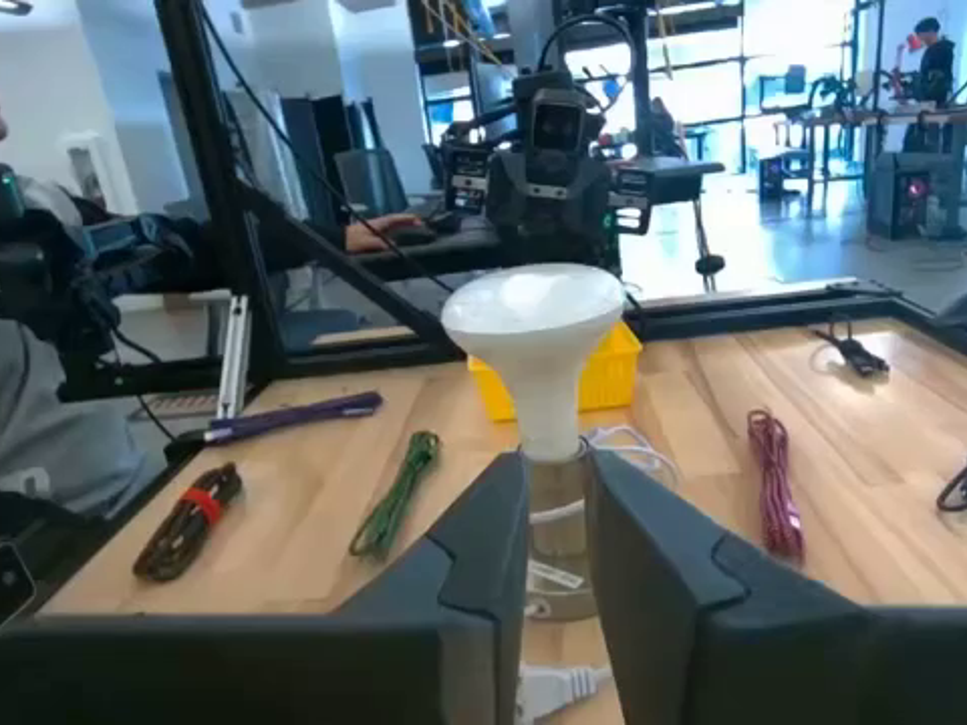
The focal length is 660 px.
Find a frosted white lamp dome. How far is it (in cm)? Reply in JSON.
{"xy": [530, 315], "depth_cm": 30.8}
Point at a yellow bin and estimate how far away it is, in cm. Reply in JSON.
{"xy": [607, 385], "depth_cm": 57.6}
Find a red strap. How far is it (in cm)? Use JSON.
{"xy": [194, 494], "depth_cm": 49.0}
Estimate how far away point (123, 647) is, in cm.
3.4
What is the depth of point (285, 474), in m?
0.555
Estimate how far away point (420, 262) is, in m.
1.246
